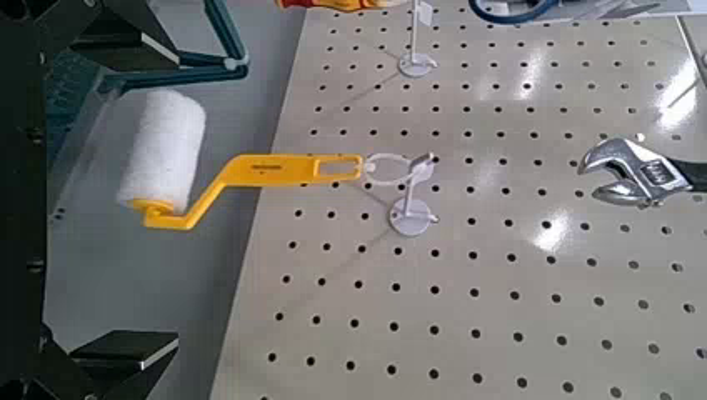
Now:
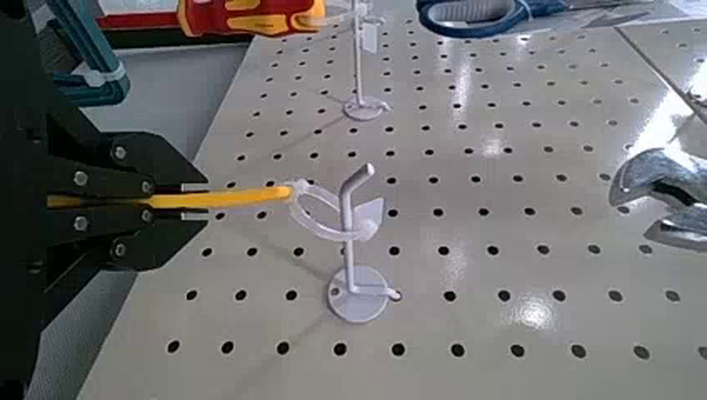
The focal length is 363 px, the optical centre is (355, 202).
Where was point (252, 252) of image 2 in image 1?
[335, 185]
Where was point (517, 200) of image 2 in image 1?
[530, 153]
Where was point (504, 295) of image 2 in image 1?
[508, 223]
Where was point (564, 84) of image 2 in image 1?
[593, 44]
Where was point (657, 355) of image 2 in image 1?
[601, 264]
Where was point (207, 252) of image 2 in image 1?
[304, 185]
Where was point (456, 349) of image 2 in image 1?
[472, 254]
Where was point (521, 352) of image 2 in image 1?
[513, 258]
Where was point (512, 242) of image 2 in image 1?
[521, 186]
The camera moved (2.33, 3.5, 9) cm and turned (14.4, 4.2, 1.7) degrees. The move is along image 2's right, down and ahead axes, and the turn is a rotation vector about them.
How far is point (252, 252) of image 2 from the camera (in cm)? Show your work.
Match in image 1: (335, 185)
Lens distortion: small
With the camera's turn undone = (335, 185) rotated by (-14.4, -4.2, -1.7) degrees = (308, 279)
Shift in x = 308 - 252 = 56 px
Pixels from centre = 308 - 355 = -47 px
Depth = (focal length × move right - pixels from centre × move ahead) / shift = (363 × 2.33 - (-47) × 9) / 56 = (845.79 - (-423)) / 56 = 1268.79 / 56 = 22.7 cm
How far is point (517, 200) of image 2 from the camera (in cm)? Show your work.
Match in image 1: (530, 153)
Lens distortion: small
With the camera's turn undone = (530, 153) rotated by (-14.4, -4.2, -1.7) degrees = (497, 240)
Shift in y = 240 - 200 = 40 px
Pixels from centre = 240 - 202 = 38 px
Depth = (focal length × move down - pixels from centre × move ahead) / shift = (363 × 3.5 - 38 × 9) / 40 = (1270.5 - 342) / 40 = 928.5 / 40 = 23.2 cm
